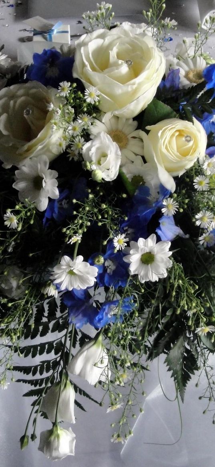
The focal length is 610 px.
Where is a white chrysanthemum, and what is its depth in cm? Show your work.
Location: (37, 182)
Endpoints: (31, 157), (43, 210)
Apparent span = √((43 − 31)² + (210 − 157)²) = 54 px
Real span ≈ 5.1 cm
Distance from the camera = focal length × real span ÷ apparent span = 610 × 5.1 ÷ 54 = 57.6 cm
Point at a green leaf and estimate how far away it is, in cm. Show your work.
Location: (157, 113)
Endpoints: (143, 119), (170, 107)
Apparent span = √((170 − 143)² + (119 − 107)²) = 30 px
Real span ≈ 2.9 cm
Distance from the camera = focal length × real span ÷ apparent span = 610 × 2.9 ÷ 30 = 59.0 cm
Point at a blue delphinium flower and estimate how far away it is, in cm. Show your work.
Location: (50, 68)
Endpoints: (27, 69), (72, 67)
Apparent span = √((72 − 27)² + (69 − 67)²) = 45 px
Real span ≈ 4.5 cm
Distance from the camera = focal length × real span ÷ apparent span = 610 × 4.5 ÷ 45 = 61.0 cm
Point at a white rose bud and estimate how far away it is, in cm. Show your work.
Location: (119, 67)
Endpoints: (89, 34), (149, 101)
Apparent span = √((149 − 89)² + (101 − 34)²) = 90 px
Real span ≈ 8.6 cm
Distance from the camera = focal length × real span ÷ apparent span = 610 × 8.6 ÷ 90 = 58.3 cm
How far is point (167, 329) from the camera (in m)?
0.633
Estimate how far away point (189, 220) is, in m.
0.630
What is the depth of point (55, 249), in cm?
62.2
